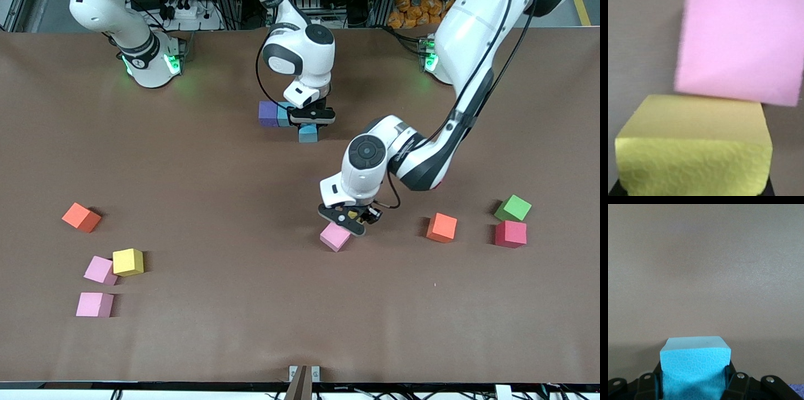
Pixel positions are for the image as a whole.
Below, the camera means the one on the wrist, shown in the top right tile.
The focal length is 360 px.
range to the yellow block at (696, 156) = 132 millimetres
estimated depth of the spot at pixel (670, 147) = 132 millimetres
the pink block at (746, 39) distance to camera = 179 millimetres
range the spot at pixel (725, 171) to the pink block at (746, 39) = 74 millimetres
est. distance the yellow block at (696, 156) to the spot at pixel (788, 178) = 142 millimetres
